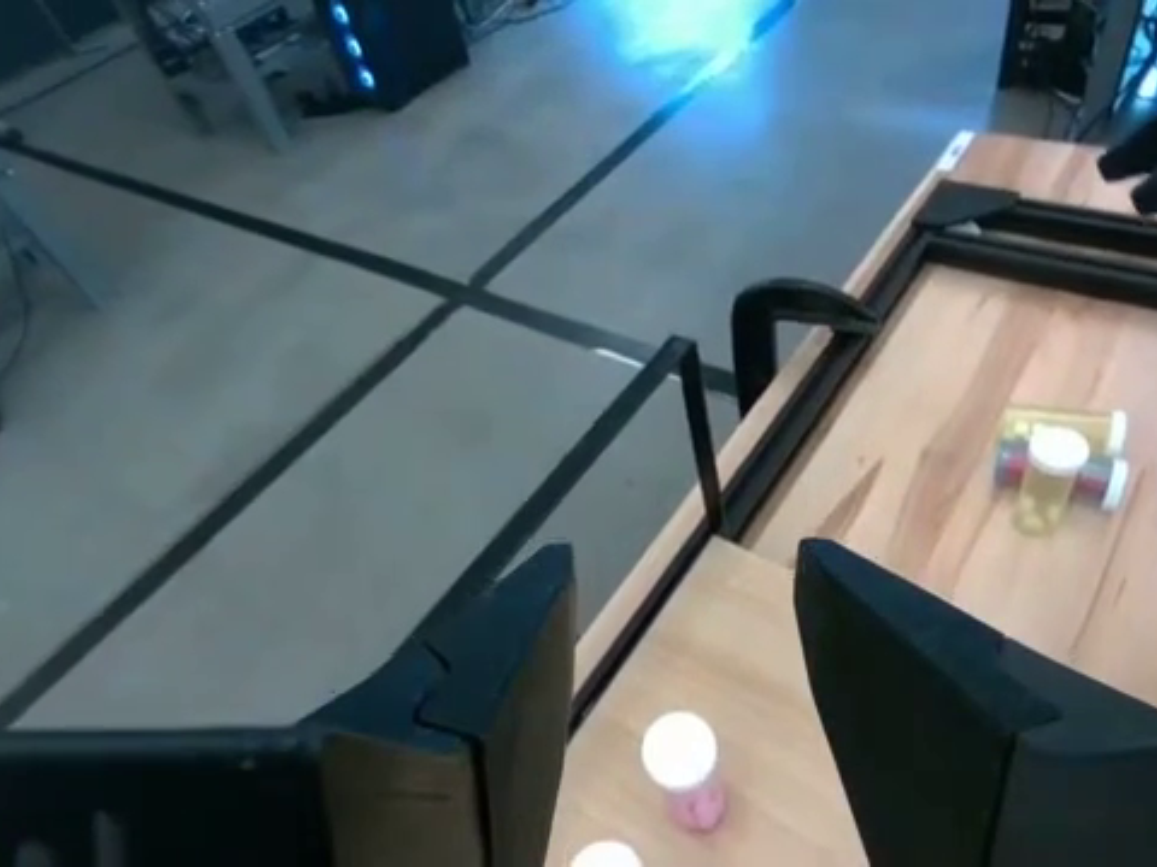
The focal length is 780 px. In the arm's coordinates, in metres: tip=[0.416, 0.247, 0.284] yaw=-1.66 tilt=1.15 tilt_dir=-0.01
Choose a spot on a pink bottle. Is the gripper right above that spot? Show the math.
Pink bottle: pixel (680, 769)
Where the gripper would land: below the picture
Error right in the picture ≈ -0.020 m
Error up in the picture ≈ 0.047 m
Picture right, in the arm's axes = (cos(yaw), sin(yaw)) = (cos(-1.66), sin(-1.66)) = (-0.089, -0.996)
Picture up, in the arm's axes = (-sin(yaw), cos(yaw)) = (0.996, -0.089)
Move = error right × picture right + error up × picture up = -0.020 × (-0.089, -0.996) + 0.047 × (0.996, -0.089) = (0.049, 0.016) m
New position = tip + move = (0.416, 0.247) + (0.049, 0.016) = (0.465, 0.263) m
Distance to move = √(0.049² + 0.016²) = 0.052 m
Lined up (within 0.02 m)? 0.052 ≥ 0.02, so no
